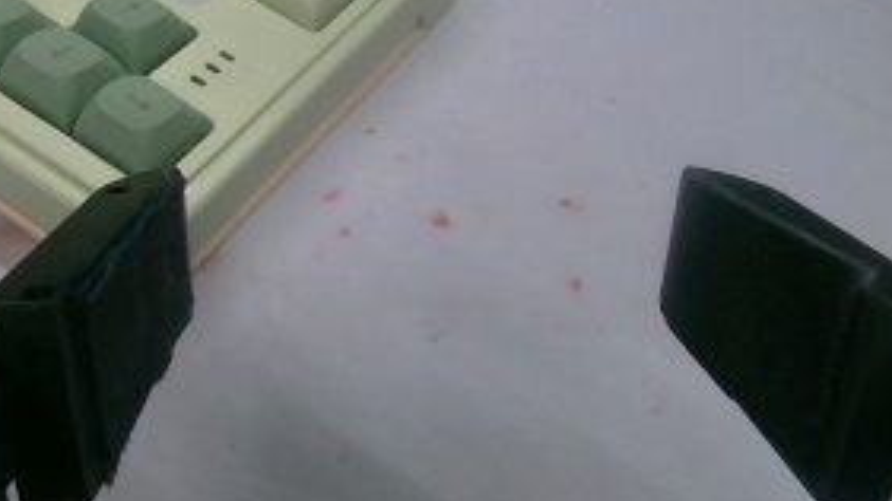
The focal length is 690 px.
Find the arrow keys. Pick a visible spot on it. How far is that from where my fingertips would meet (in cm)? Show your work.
Where the fingertips would meet: at (427, 230), depth ≈ 11.2 cm
Arrow keys: at (71, 55), depth ≈ 13.1 cm
Forward = object depth - fingertip depth = 13.1 - 11.2 = 1.9 cm
Right of the fingertips ≈ -6.6 cm
Down from the fingertips ≈ -3.2 cm
Straight-line distance = √(forward² + right² + down²) = √(1.9² + (-6.6)² + (-3.2)²) = 7.6 cm
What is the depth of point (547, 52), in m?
0.232
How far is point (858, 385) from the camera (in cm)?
6.8
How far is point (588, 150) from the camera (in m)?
0.205
